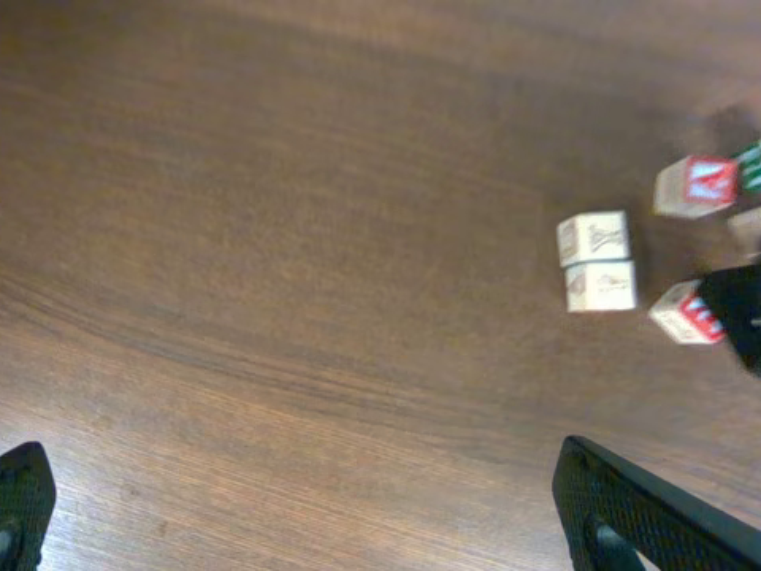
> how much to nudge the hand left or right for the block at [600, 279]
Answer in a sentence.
To line the gripper up with the block at [600, 279], it needs to move 18.7 cm to the right.
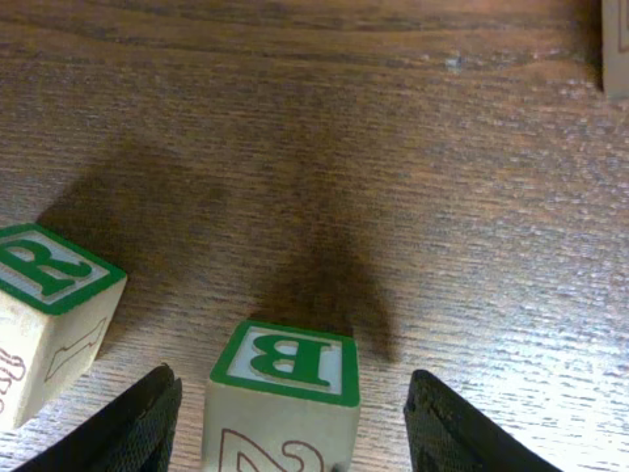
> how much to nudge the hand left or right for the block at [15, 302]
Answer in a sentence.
To line the gripper up with the block at [15, 302], it needs to move 5.3 cm to the left.
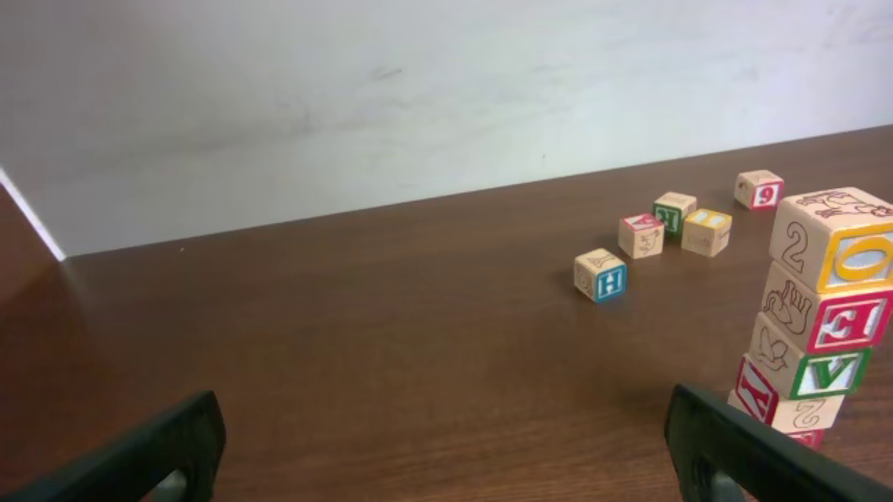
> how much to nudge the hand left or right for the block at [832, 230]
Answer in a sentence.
To line the gripper up with the block at [832, 230], it needs to move 14.3 cm to the right.
